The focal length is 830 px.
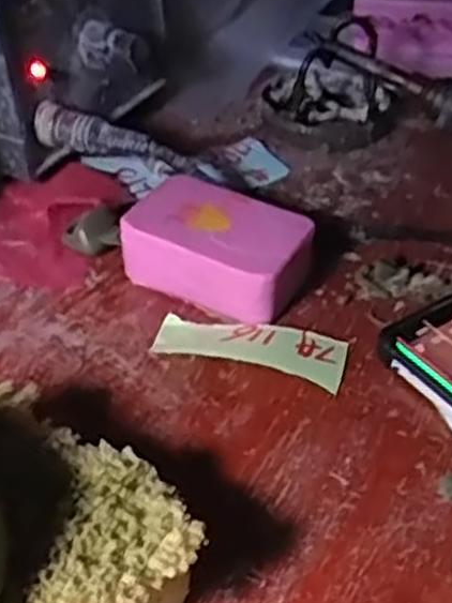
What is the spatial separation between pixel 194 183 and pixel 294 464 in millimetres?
138

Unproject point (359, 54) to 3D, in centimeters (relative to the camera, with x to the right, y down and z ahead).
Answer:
(6.5, -11.7, 43.8)

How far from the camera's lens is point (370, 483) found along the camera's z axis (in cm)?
28.0

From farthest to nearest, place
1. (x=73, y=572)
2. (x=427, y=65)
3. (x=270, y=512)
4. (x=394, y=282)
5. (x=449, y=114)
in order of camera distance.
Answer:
(x=427, y=65)
(x=449, y=114)
(x=394, y=282)
(x=270, y=512)
(x=73, y=572)

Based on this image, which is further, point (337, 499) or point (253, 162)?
point (253, 162)

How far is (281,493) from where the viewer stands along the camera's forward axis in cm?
27.5

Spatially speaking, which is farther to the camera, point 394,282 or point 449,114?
point 449,114

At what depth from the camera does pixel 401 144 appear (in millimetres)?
455

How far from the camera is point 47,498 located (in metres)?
0.225

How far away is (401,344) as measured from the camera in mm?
319

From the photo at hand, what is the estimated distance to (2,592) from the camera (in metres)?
0.191

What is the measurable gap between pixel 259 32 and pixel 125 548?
37.6 centimetres

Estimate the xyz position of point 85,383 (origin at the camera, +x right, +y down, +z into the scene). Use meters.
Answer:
(-0.053, 0.031, 0.313)

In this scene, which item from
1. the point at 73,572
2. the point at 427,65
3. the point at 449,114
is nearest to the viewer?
the point at 73,572

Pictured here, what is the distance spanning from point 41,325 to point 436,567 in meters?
0.181

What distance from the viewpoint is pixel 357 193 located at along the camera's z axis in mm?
420

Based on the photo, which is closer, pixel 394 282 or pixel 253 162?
pixel 394 282

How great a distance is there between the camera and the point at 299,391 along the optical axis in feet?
1.026

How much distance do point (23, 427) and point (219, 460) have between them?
7.1 cm

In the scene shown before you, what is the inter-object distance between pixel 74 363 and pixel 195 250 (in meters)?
0.065

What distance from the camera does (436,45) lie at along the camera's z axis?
526mm

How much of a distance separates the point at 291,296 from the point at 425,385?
69 millimetres

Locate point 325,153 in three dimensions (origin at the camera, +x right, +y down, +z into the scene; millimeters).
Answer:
(50, -72, 442)
